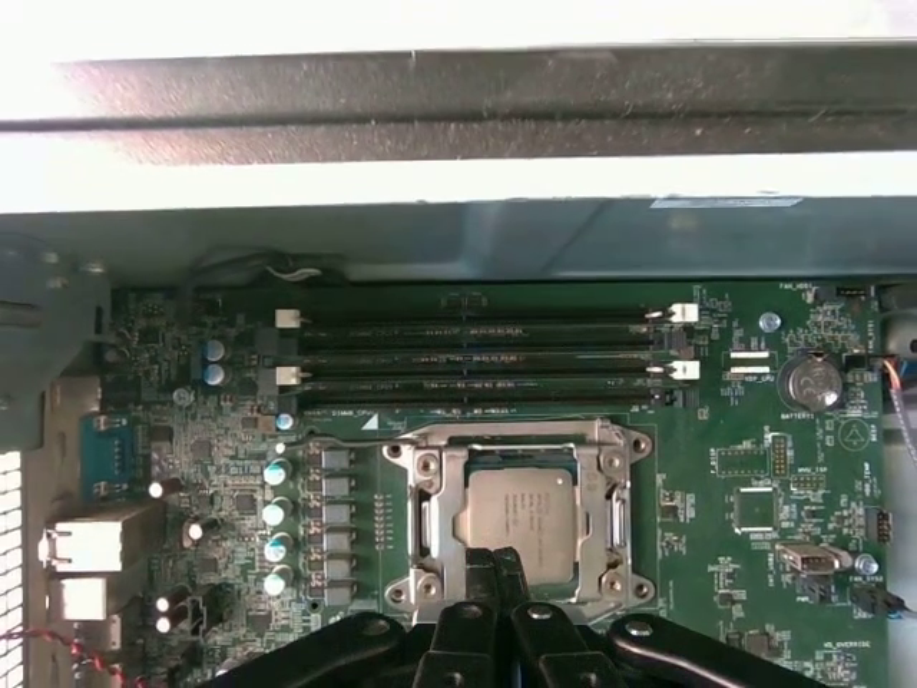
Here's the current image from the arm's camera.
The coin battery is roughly 2 cm across.
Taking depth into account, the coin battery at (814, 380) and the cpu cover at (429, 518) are 16 cm apart.
